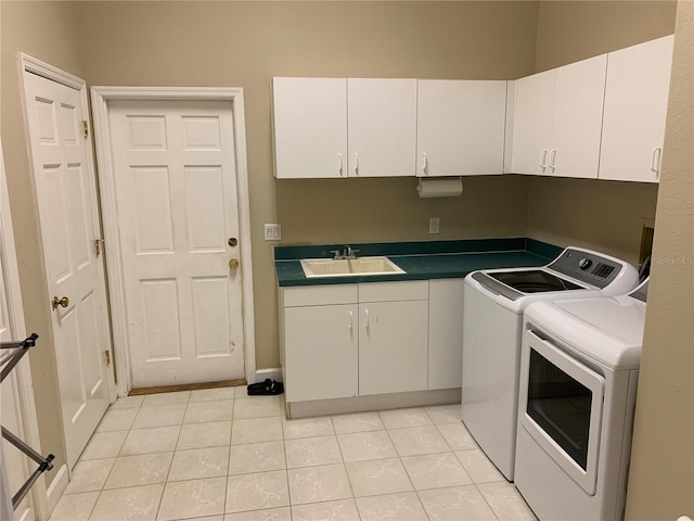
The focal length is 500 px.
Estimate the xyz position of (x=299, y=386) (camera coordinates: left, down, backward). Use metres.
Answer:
(0.28, 0.76, -3.02)

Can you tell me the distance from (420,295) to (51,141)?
83.7 inches

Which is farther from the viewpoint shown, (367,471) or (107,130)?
(107,130)

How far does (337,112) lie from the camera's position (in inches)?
116

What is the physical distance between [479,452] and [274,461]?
3.63ft

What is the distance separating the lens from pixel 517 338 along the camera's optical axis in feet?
7.63

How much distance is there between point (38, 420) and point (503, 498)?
213 centimetres

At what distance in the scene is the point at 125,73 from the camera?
304cm

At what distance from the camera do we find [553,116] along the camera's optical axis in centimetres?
274

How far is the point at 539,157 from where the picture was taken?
2891 mm

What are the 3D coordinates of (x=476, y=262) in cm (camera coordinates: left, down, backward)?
(-85, 1, -329)

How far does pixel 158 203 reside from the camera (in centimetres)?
328

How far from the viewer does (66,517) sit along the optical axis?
7.45 ft

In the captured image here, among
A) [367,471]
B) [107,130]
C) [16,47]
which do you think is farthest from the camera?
[107,130]

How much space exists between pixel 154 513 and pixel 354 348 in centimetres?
133

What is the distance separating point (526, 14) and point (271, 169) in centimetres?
198

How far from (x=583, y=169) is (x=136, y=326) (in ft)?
9.52

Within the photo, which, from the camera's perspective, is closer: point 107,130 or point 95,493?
point 95,493

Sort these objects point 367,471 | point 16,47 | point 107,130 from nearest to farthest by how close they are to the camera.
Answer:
point 16,47 < point 367,471 < point 107,130

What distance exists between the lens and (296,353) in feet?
9.78

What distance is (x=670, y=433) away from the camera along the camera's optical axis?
4.43 feet

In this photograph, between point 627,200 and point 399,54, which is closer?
point 627,200

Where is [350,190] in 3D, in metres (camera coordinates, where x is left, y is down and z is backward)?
(-0.03, -0.47, -3.41)
